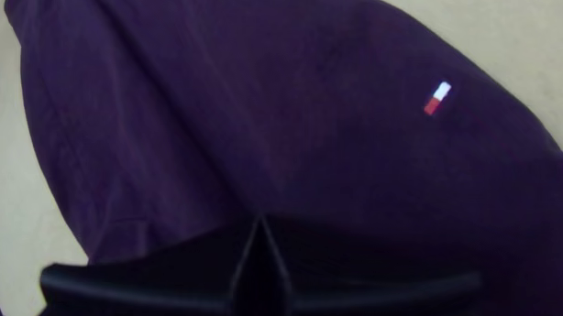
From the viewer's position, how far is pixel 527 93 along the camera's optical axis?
103mm

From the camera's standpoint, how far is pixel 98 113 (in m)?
0.143

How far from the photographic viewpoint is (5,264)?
228mm

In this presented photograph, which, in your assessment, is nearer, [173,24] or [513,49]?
[513,49]

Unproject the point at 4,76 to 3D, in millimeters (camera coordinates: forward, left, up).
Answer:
(248, 319, 90)

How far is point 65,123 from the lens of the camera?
0.146 metres

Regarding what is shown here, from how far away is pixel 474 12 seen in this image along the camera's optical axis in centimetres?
11.1

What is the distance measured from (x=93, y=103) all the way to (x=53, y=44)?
0.227ft

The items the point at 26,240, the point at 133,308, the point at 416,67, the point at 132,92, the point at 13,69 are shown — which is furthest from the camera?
the point at 13,69

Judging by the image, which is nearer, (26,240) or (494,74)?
(494,74)

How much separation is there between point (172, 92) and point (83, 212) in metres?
0.078

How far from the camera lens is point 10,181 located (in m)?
0.222

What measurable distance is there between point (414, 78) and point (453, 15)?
5.7 cm

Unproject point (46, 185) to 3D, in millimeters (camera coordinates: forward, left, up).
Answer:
(196, 183, -25)

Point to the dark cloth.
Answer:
[336,114]

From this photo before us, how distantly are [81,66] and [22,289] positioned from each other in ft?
0.796

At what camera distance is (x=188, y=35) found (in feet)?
0.455

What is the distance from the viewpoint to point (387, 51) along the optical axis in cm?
9.5
